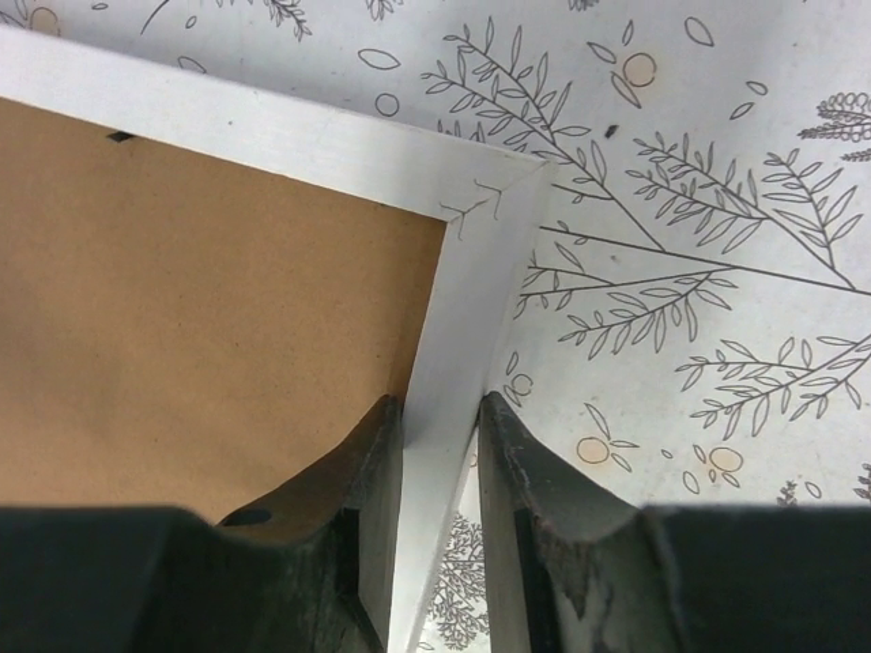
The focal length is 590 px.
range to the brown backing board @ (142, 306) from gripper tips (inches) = 3.5
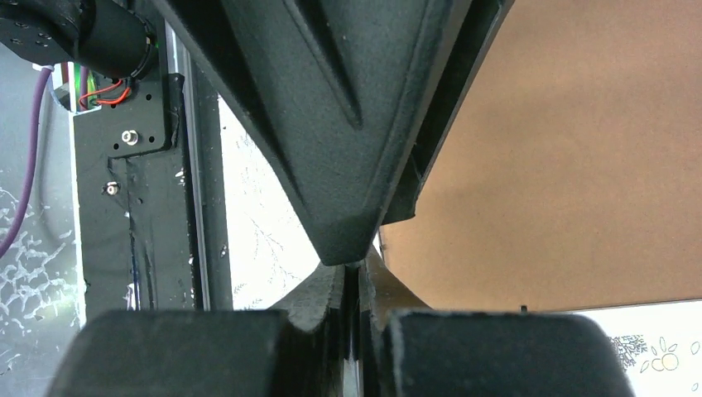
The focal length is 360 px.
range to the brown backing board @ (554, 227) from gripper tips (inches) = 6.4
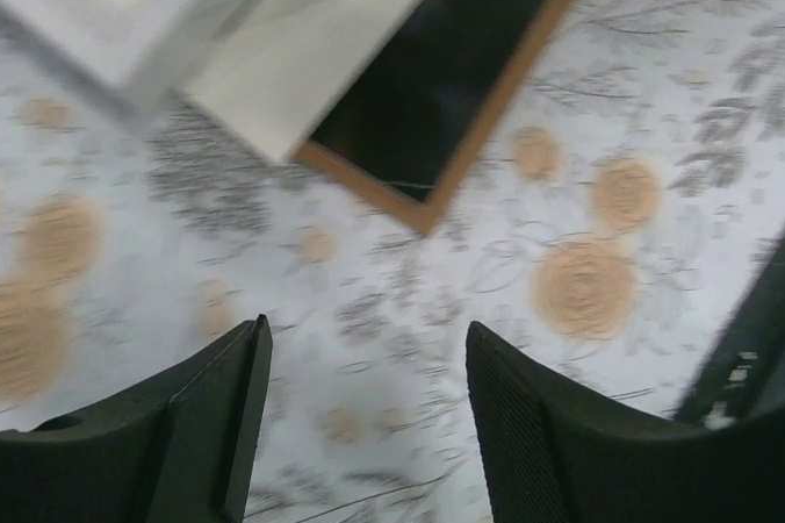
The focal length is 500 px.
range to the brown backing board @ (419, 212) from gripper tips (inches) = 2.3
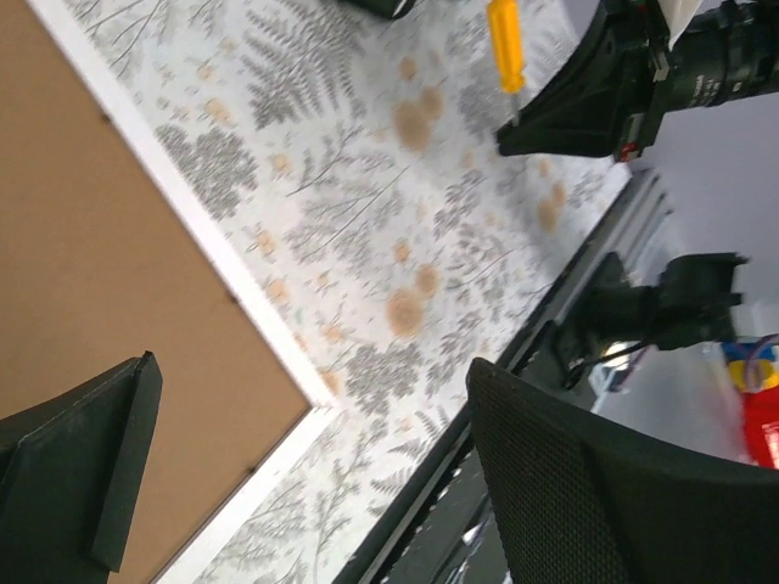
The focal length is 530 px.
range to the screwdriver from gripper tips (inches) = 10.9
